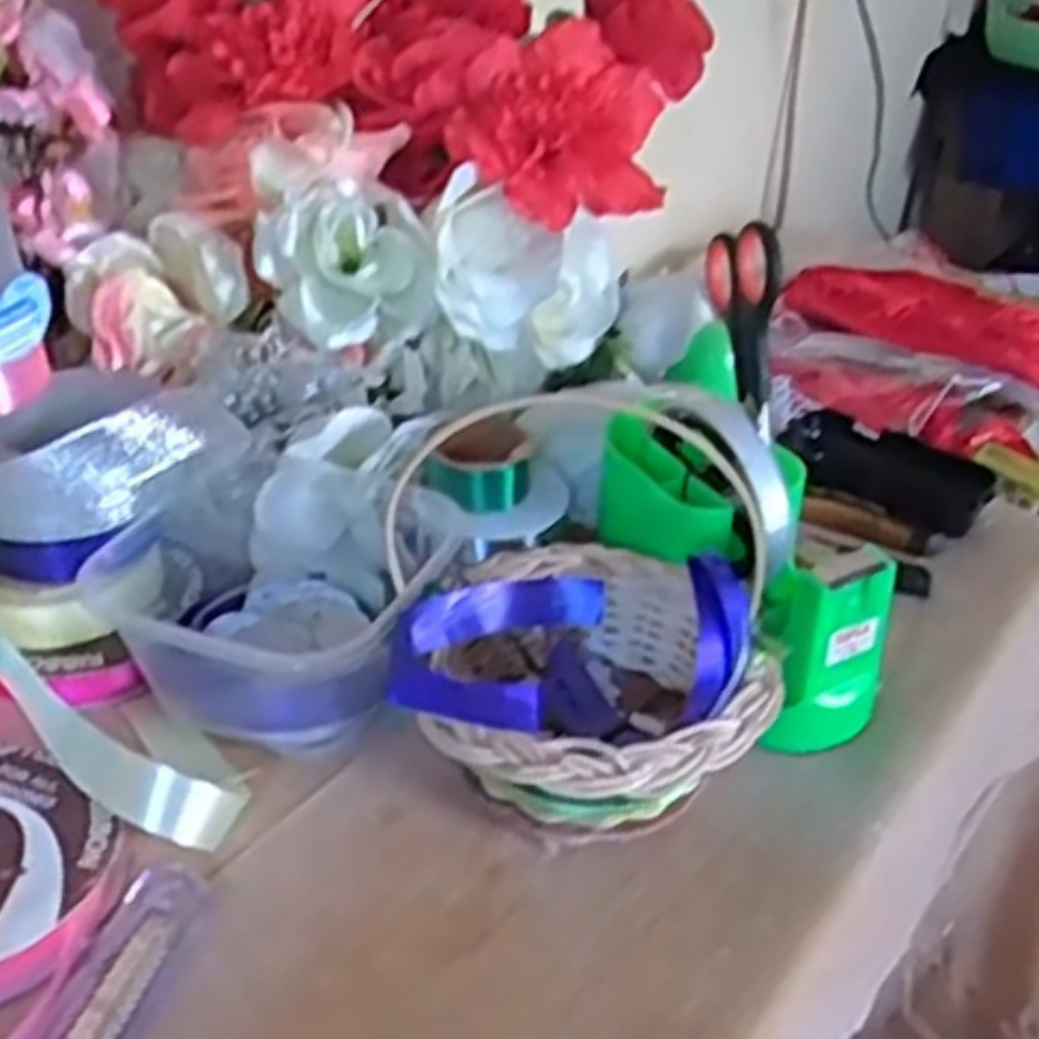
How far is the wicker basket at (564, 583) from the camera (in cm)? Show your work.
Edges: (587, 388), (587, 834)
Real size ≈ 16.8 cm
Size in pixels = 834 − 388 = 446 px
Focal length ≈ 1270 px
Distance from the camera = focal length × real size / size in pixels = 1270 × 16.8 / 446 = 47.8 cm
